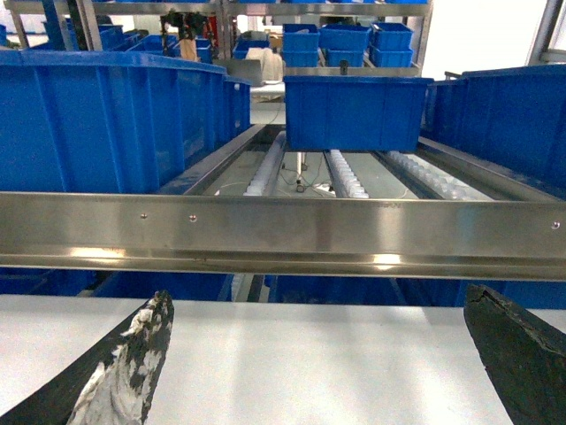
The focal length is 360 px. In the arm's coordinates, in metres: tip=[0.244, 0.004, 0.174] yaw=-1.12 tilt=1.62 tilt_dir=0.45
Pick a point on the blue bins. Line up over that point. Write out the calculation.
Blue bins: at (106, 120)
Going straight down, the gripper lands: below the image
Error right in the image ≈ -0.198 m
Error up in the image ≈ 0.299 m
Image right, in the arm's axes = (cos(yaw), sin(yaw)) = (cos(-1.12), sin(-1.12)) = (0.436, -0.900)
Image up, in the arm's axes = (-sin(yaw), cos(yaw)) = (0.900, 0.436)
Move = error right × image right + error up × image up = -0.198 × (0.436, -0.900) + 0.299 × (0.900, 0.436) = (0.183, 0.309) m
Goal = tip + move = (0.244, 0.004) + (0.183, 0.309) = (0.427, 0.313) m
Length of the move = √(0.183² + 0.309²) = 0.359 m
Lined up before the move (within 0.02 m)? 0.359 ≥ 0.02, so no
